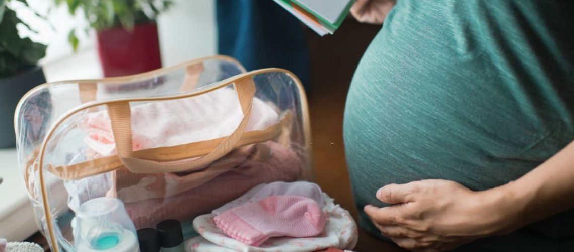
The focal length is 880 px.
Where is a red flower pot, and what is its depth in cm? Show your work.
Pixel: (129, 50)
Edge pixels: (99, 55), (159, 45)
Apparent span = √((159 - 99)² + (55 - 45)²) = 61 px
Actual span ≈ 11.8 cm
Depth = focal length · actual span / apparent span = 880 · 11.8 / 61 = 170.2 cm
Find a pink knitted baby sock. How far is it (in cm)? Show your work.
Pixel: (272, 219)
Edge pixels: (217, 224), (324, 214)
Apparent span = √((324 - 217)² + (224 - 214)²) = 107 px
Actual span ≈ 13.6 cm
Depth = focal length · actual span / apparent span = 880 · 13.6 / 107 = 111.9 cm
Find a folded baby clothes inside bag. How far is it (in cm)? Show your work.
Pixel: (177, 121)
Edge pixels: (86, 135), (273, 109)
Apparent span = √((273 - 86)² + (135 - 109)²) = 189 px
Actual span ≈ 24.2 cm
Depth = focal length · actual span / apparent span = 880 · 24.2 / 189 = 112.7 cm
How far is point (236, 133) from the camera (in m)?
1.099
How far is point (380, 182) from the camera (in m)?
1.120
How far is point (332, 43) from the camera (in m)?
2.143
